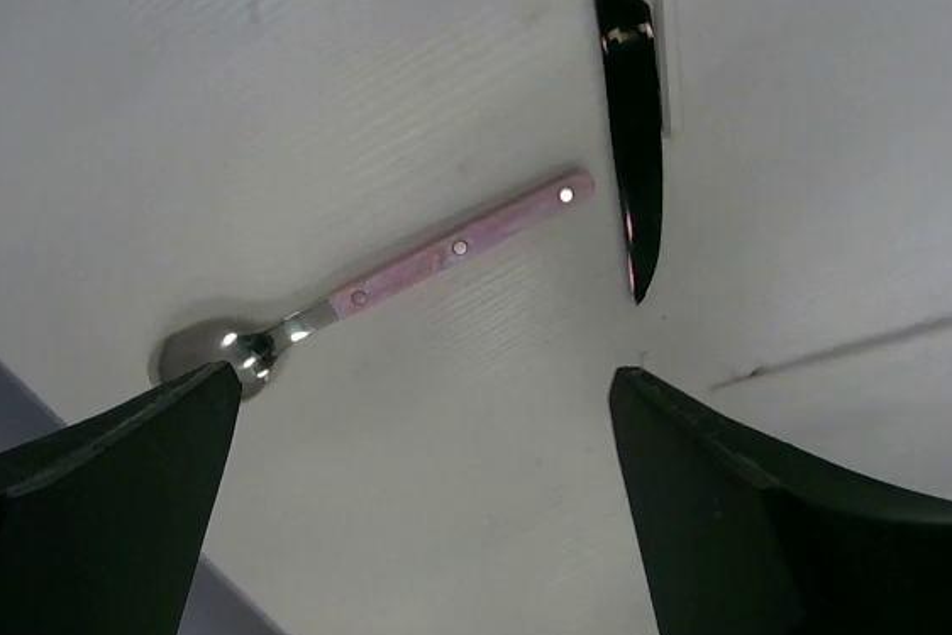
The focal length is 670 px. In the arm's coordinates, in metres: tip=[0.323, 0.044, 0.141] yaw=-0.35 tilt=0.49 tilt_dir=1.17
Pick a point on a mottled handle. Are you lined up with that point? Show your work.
Mottled handle: pixel (573, 188)
Where the gripper would land: (427, 225)
Offset right in the image ≈ 0.057 m
Offset up in the image ≈ 0.016 m
Image right, in the arm's axes = (cos(yaw), sin(yaw)) = (cos(-0.35), sin(-0.35)) = (0.939, -0.343)
Image up, in the arm's axes = (-sin(yaw), cos(yaw)) = (0.343, 0.939)
Move = offset right × image right + offset up × image up = 0.057 × (0.939, -0.343) + 0.016 × (0.343, 0.939) = (0.059, -0.005) m
Target = tip + move = (0.323, 0.044) + (0.059, -0.005) = (0.382, 0.039) m
Distance to move = √(0.059² + (-0.005)²) = 0.059 m
Lined up (within 0.02 m)? 0.059 ≥ 0.02, so no
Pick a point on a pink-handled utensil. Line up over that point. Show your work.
Pink-handled utensil: pixel (214, 341)
Where the gripper would land: (427, 225)
Offset right in the image ≈ -0.091 m
Offset up in the image ≈ -0.050 m
Image right, in the arm's axes = (cos(yaw), sin(yaw)) = (cos(-0.35), sin(-0.35)) = (0.939, -0.343)
Image up, in the arm's axes = (-sin(yaw), cos(yaw)) = (0.343, 0.939)
Move = offset right × image right + offset up × image up = -0.091 × (0.939, -0.343) + (-0.050) × (0.343, 0.939) = (-0.103, -0.016) m
Target = tip + move = (0.323, 0.044) + (-0.103, -0.016) = (0.220, 0.028) m
Distance to move = √((-0.103)² + (-0.016)²) = 0.104 m
Lined up before moving (within 0.02 m)? 0.104 ≥ 0.02, so no
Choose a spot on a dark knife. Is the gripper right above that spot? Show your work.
Dark knife: pixel (625, 22)
Where the gripper would land: (427, 225)
Offset right in the image ≈ 0.070 m
Offset up in the image ≈ 0.076 m
Image right, in the arm's axes = (cos(yaw), sin(yaw)) = (cos(-0.35), sin(-0.35)) = (0.939, -0.343)
Image up, in the arm's axes = (-sin(yaw), cos(yaw)) = (0.343, 0.939)
Move = offset right × image right + offset up × image up = 0.070 × (0.939, -0.343) + 0.076 × (0.343, 0.939) = (0.092, 0.047) m
Target = tip + move = (0.323, 0.044) + (0.092, 0.047) = (0.415, 0.091) m
Distance to move = √(0.092² + 0.047²) = 0.103 m
Lined up (within 0.02 m)? 0.103 ≥ 0.02, so no
